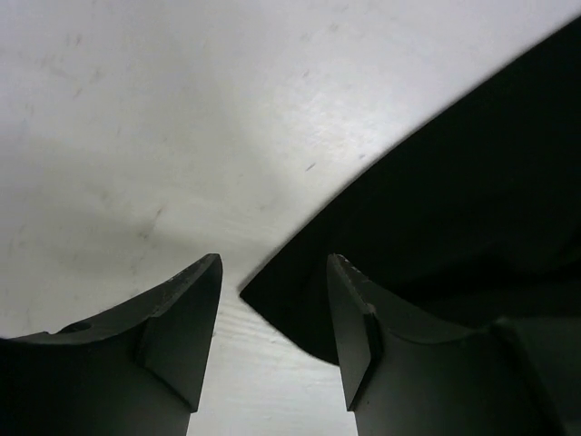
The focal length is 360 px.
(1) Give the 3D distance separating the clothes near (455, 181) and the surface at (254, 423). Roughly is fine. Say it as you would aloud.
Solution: One hundred eighty millimetres
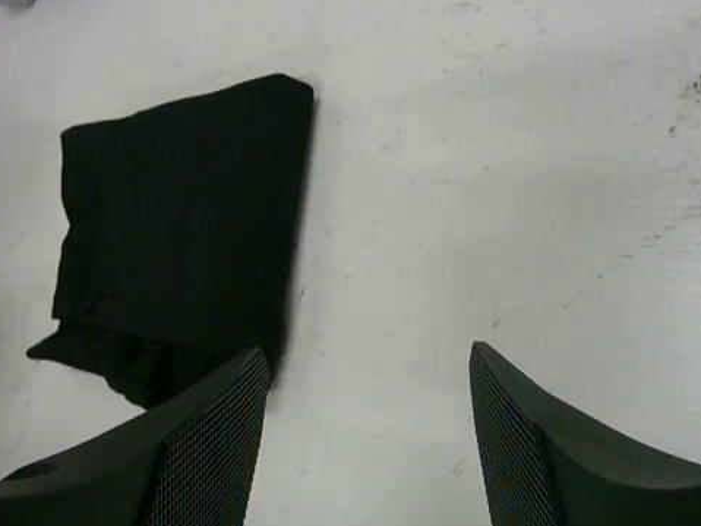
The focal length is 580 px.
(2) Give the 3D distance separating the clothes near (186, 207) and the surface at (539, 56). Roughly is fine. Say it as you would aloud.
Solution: Two hundred thirteen millimetres
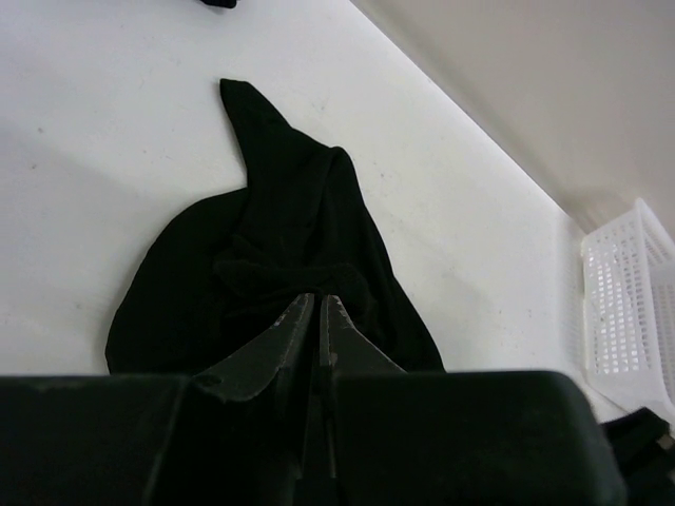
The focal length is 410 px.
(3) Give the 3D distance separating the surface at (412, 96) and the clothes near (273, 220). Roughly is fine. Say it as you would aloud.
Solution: Two hundred ninety-four millimetres
